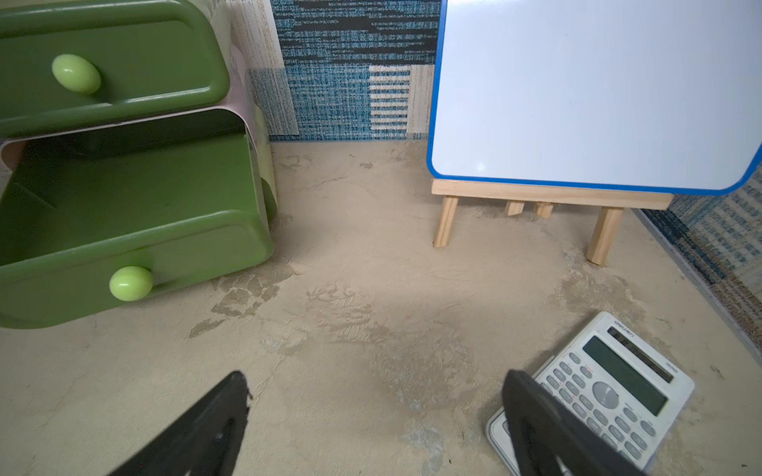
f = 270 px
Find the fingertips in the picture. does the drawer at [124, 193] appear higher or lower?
higher

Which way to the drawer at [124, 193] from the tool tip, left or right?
left

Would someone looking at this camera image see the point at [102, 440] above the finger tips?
no

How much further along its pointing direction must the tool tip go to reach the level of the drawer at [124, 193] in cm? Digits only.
19.9

